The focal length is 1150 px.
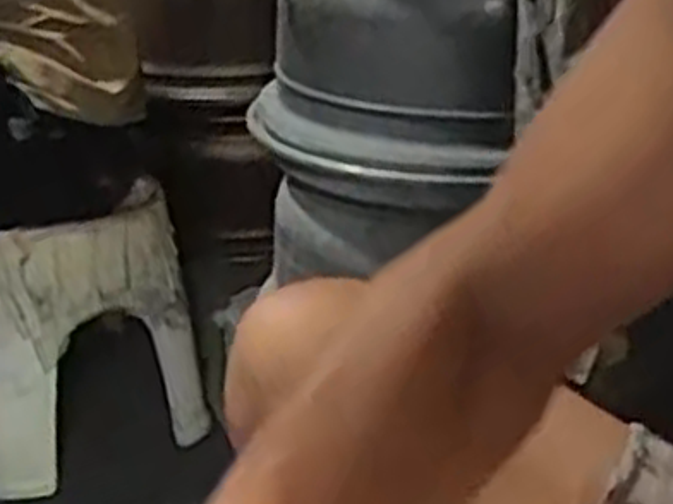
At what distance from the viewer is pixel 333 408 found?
0.402 metres

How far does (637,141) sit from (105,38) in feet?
2.663

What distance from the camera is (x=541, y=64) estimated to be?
2.095 ft

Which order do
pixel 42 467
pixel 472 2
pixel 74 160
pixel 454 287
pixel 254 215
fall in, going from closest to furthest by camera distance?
pixel 454 287, pixel 472 2, pixel 42 467, pixel 74 160, pixel 254 215

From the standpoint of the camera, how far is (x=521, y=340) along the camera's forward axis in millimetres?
390

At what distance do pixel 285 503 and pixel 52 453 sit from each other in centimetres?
81.5

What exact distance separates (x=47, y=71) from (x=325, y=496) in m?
0.719

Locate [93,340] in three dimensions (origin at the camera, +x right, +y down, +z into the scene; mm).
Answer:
(-248, 91, 1166)

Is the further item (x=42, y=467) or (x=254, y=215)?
(x=254, y=215)

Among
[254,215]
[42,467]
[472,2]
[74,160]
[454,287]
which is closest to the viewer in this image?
[454,287]

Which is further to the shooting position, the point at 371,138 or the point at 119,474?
the point at 119,474

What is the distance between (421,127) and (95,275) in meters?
0.441

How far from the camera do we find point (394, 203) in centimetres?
86.9

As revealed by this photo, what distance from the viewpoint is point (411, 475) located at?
402 millimetres

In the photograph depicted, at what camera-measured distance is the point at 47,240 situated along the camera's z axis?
1119mm

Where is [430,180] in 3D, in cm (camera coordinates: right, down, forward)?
(6.8, -5.2, 84.0)

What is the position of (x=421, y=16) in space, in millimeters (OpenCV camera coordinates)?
(61, -171, 844)

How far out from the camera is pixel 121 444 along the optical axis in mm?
1207

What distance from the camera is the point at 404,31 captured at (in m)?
0.848

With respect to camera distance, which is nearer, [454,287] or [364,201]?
[454,287]

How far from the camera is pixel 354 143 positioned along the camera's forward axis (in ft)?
2.843

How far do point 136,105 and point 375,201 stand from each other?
36.3 centimetres

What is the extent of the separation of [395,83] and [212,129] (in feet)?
2.783
